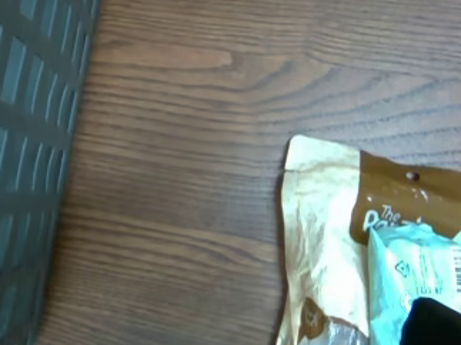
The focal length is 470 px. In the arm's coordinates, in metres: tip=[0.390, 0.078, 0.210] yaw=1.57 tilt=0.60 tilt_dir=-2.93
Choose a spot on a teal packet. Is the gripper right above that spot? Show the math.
Teal packet: at (427, 264)
Going straight down, the gripper lands at: (214, 248)
Offset right in the picture ≈ 0.116 m
Offset up in the picture ≈ -0.003 m
Picture right, in the arm's axes = (cos(yaw), sin(yaw)) = (cos(1.57), sin(1.57)) = (0.001, 1.000)
Picture up, in the arm's axes = (-sin(yaw), cos(yaw)) = (-1.000, 0.001)
Move = offset right * picture right + offset up * picture up = 0.116 * (0.001, 1.000) + (-0.003) * (-1.000, 0.001) = (0.003, 0.116) m
Target = tip + move = (0.390, 0.078) + (0.003, 0.116) = (0.393, 0.194) m
Distance to move = sqrt(0.003^2 + 0.116^2) = 0.116 m
Lined up (within 0.02 m)? 0.116 >= 0.02, so no
